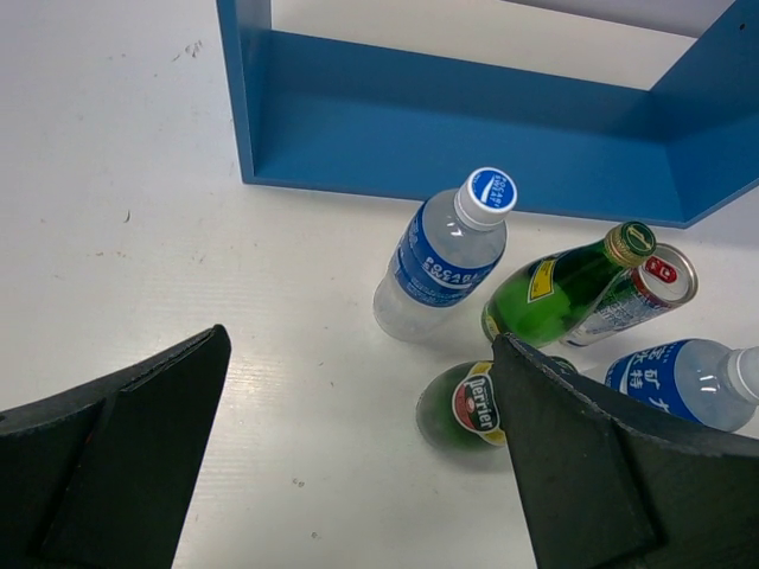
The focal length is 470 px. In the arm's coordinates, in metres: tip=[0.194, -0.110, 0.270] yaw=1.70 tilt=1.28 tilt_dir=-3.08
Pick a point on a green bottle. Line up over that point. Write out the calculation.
Green bottle: pixel (457, 411)
Where the gripper would land: (303, 424)
Error right in the image ≈ 0.096 m
Error up in the image ≈ 0.002 m
Image right, in the arm's axes = (cos(yaw), sin(yaw)) = (cos(1.70), sin(1.70)) = (-0.129, 0.992)
Image up, in the arm's axes = (-sin(yaw), cos(yaw)) = (-0.992, -0.129)
Move = error right * image right + error up * image up = 0.096 * (-0.129, 0.992) + 0.002 * (-0.992, -0.129) = (-0.014, 0.095) m
New position = tip + move = (0.194, -0.110) + (-0.014, 0.095) = (0.180, -0.015) m
Distance to move = sqrt((-0.014)^2 + 0.095^2) = 0.096 m
Lined up before moving (within 0.02 m)? 0.096 >= 0.02, so no
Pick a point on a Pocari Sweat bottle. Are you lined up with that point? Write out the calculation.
Pocari Sweat bottle: pixel (702, 382)
Where the gripper would land: (303, 424)
Error right in the image ≈ 0.224 m
Error up in the image ≈ 0.013 m
Image right, in the arm's axes = (cos(yaw), sin(yaw)) = (cos(1.70), sin(1.70)) = (-0.129, 0.992)
Image up, in the arm's axes = (-sin(yaw), cos(yaw)) = (-0.992, -0.129)
Move = error right * image right + error up * image up = 0.224 * (-0.129, 0.992) + 0.013 * (-0.992, -0.129) = (-0.042, 0.221) m
New position = tip + move = (0.194, -0.110) + (-0.042, 0.221) = (0.152, 0.111) m
Distance to move = sqrt((-0.042)^2 + 0.221^2) = 0.225 m
Lined up (within 0.02 m)? 0.225 >= 0.02, so no
